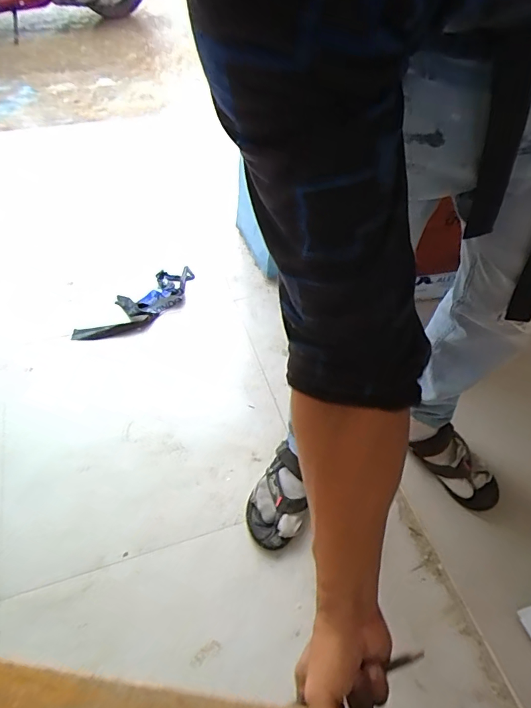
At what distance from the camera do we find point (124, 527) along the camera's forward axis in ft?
2.82

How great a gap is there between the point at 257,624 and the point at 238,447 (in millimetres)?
344

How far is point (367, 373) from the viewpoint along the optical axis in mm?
304

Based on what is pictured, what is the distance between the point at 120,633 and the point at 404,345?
73.7 cm

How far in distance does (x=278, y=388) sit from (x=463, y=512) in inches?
18.54

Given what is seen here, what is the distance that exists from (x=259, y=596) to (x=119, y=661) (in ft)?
0.81

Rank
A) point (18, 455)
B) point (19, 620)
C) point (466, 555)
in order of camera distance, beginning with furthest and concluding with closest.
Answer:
point (18, 455) > point (466, 555) > point (19, 620)

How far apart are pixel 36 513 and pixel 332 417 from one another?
30.60 inches

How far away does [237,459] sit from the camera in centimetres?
96.7

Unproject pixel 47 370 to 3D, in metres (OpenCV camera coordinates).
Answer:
(-0.552, 0.042, 1.124)

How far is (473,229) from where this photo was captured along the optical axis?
0.51 meters

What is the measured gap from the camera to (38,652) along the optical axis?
71.1 cm

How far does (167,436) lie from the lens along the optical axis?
1.00 meters

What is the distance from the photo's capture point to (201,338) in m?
1.29

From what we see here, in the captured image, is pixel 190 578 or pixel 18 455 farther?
pixel 18 455

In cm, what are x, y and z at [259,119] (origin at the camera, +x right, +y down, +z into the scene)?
(-0.3, -11.3, 21.4)

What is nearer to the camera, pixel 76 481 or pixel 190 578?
pixel 190 578

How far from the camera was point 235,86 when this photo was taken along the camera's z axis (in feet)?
0.67

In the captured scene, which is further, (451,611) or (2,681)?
(451,611)

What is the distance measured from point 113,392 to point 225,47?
3.245ft

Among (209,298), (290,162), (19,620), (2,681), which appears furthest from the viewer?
(209,298)

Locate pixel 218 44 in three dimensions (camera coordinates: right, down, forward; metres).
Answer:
(-0.020, -0.135, 0.193)

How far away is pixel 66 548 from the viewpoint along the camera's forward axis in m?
0.83
